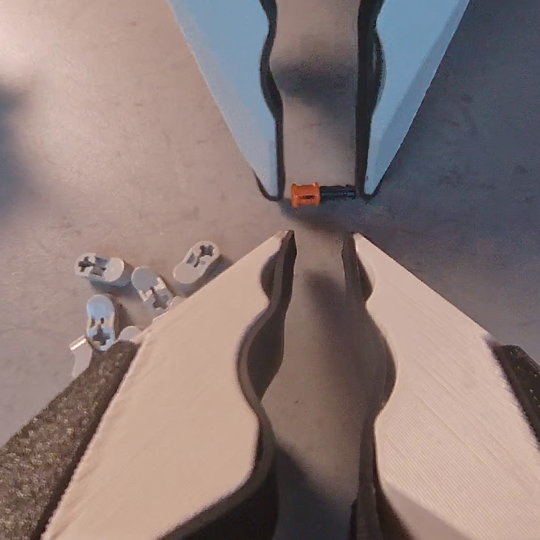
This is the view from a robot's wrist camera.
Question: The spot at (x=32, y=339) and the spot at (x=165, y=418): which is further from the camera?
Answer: spot at (x=32, y=339)

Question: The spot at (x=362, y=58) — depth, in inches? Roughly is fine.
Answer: 5

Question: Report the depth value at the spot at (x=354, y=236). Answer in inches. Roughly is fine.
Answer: 5

